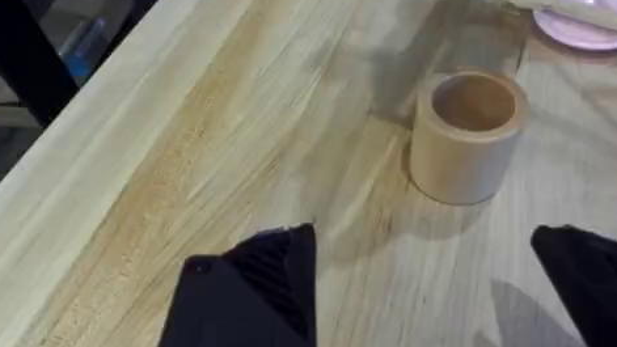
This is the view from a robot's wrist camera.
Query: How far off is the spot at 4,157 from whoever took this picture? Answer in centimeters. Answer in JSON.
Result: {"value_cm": 155.6}
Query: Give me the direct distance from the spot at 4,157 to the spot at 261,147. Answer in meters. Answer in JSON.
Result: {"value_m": 1.551}
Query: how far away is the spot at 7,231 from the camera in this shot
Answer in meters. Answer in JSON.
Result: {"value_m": 0.302}
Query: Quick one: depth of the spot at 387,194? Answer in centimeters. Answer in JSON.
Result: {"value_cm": 29.4}
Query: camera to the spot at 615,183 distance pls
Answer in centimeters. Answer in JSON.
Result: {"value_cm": 28.3}
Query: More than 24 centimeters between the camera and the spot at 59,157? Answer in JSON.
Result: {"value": true}
